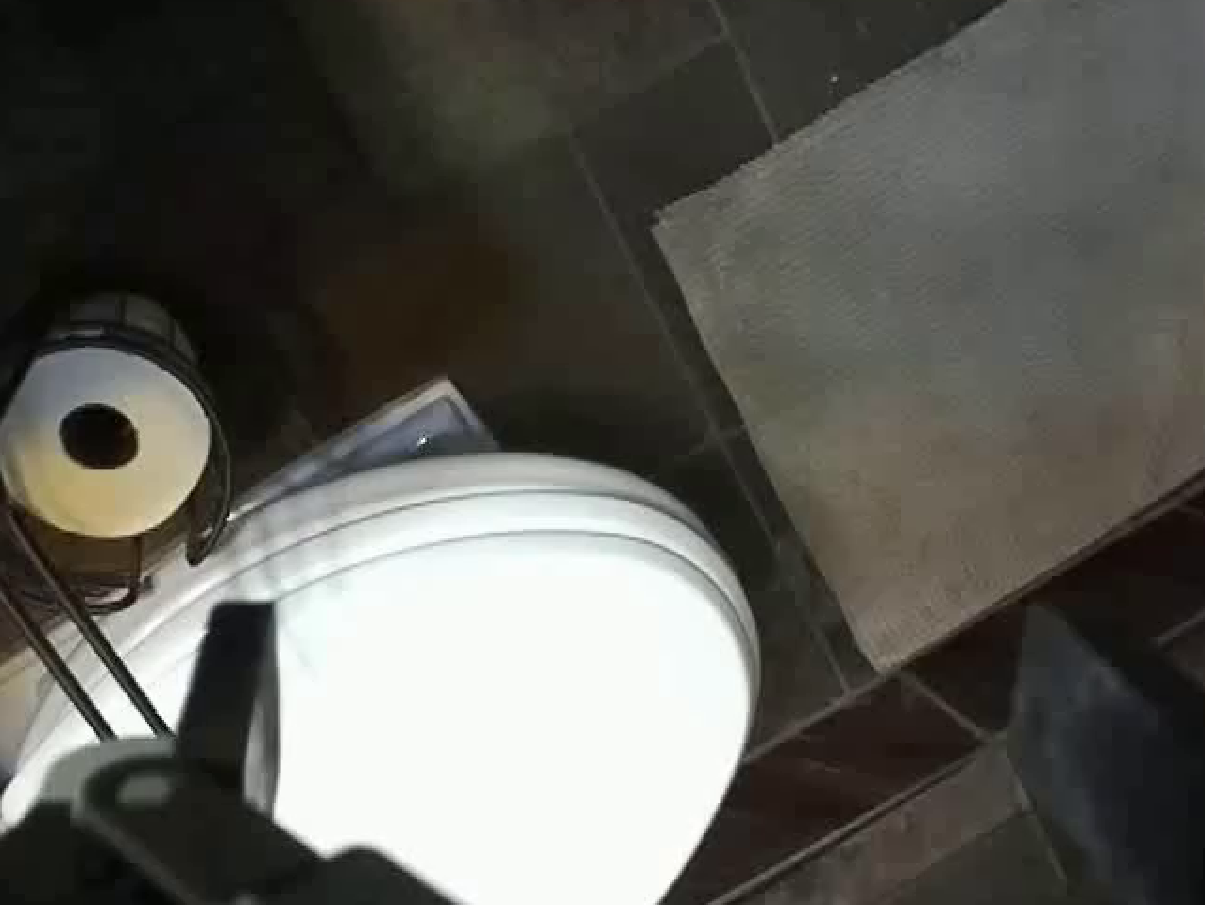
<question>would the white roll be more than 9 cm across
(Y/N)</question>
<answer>Y</answer>
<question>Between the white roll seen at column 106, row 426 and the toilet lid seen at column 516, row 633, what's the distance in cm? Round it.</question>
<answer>The real-world distance between the white roll seen at column 106, row 426 and the toilet lid seen at column 516, row 633 is approximately 29 cm.</answer>
